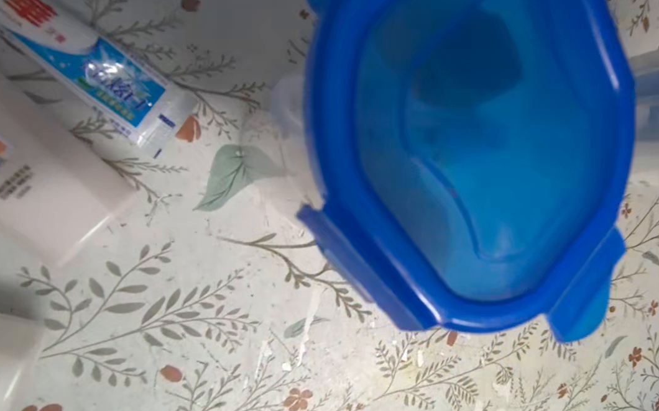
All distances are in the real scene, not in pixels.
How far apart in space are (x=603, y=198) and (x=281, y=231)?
15.6 cm

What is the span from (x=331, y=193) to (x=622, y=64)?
0.075 meters

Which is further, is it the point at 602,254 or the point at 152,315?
the point at 152,315

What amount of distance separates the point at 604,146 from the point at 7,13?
0.192 m

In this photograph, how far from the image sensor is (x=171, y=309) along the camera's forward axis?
0.207 metres

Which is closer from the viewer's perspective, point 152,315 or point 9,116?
point 9,116

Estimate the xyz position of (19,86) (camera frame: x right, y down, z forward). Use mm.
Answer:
(-108, -38, 190)

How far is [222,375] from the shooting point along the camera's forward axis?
215 mm

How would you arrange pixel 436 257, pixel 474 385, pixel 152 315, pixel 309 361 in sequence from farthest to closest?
pixel 474 385 → pixel 309 361 → pixel 152 315 → pixel 436 257

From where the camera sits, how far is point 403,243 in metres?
0.078

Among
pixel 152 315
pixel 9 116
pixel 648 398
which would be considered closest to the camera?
pixel 9 116

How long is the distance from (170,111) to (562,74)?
0.157 metres

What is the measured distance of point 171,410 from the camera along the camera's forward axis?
209mm

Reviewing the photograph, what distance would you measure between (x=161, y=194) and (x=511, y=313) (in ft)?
0.535

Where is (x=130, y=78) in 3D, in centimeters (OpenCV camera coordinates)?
(-7.3, -4.4, 19.2)

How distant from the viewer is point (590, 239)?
0.095 meters

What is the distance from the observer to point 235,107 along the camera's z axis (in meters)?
0.212

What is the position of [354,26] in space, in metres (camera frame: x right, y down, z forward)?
(0.005, -0.027, 0.074)

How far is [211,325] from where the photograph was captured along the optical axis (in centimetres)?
21.2

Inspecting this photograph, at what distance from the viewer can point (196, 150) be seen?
0.681ft

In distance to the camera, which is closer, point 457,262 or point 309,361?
point 457,262

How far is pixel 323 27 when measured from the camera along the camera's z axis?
7.5 cm
